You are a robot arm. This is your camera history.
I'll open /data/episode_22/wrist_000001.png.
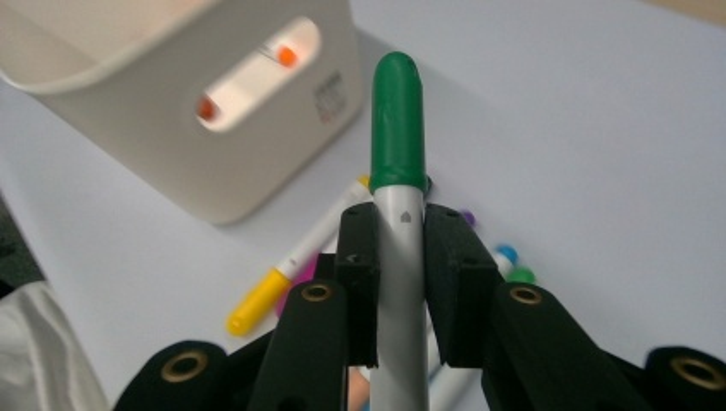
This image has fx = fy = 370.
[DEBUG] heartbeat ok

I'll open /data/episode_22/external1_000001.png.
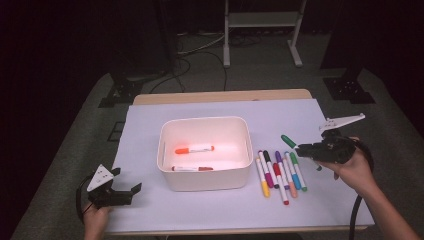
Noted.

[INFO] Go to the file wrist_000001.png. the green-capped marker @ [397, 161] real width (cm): 1.7
